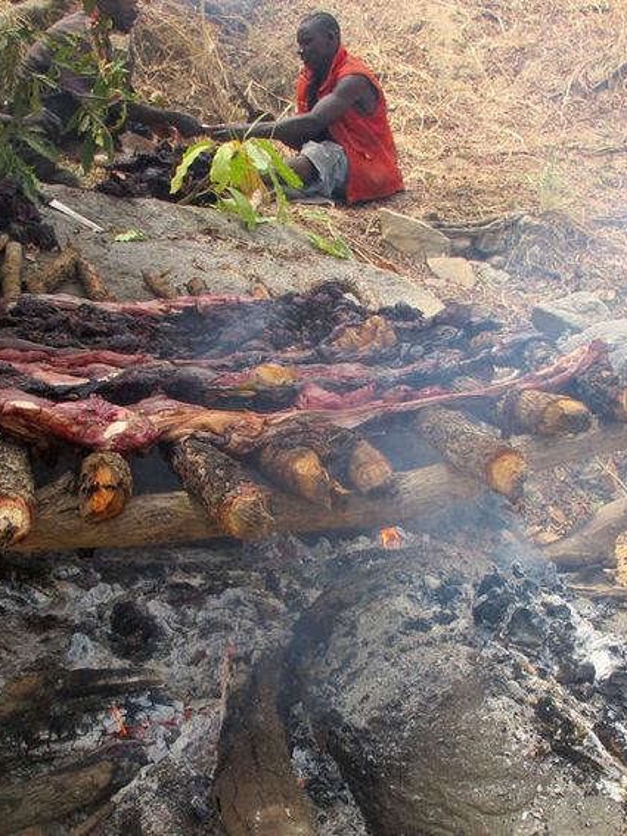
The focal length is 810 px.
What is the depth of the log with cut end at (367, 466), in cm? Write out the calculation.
Edge pixels: (364, 439), (364, 494)
Real size ≈ 15.4 cm
Apparent size = 494 − 439 = 55 px
Distance from the camera = focal length × real size ÷ apparent size = 810 × 15.4 ÷ 55 = 226.8 cm
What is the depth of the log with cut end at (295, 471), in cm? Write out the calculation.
Edge pixels: (258, 453), (334, 487)
Real size ≈ 22.5 cm
Apparent size = √((334 − 258)² + (487 − 453)²) = 83 px
Distance from the camera = focal length × real size ÷ apparent size = 810 × 22.5 ÷ 83 = 219.6 cm
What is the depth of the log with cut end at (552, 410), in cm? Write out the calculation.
Edge pixels: (498, 407), (592, 421)
Real size ≈ 30.9 cm
Apparent size = √((592 − 498)² + (421 − 407)²) = 95 px
Distance from the camera = focal length × real size ÷ apparent size = 810 × 30.9 ÷ 95 = 263.5 cm
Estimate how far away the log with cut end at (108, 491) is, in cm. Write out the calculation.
Edge pixels: (103, 451), (103, 521)
Real size ≈ 18.0 cm
Apparent size = 521 − 451 = 70 px
Distance from the camera = focal length × real size ÷ apparent size = 810 × 18.0 ÷ 70 = 208.3 cm
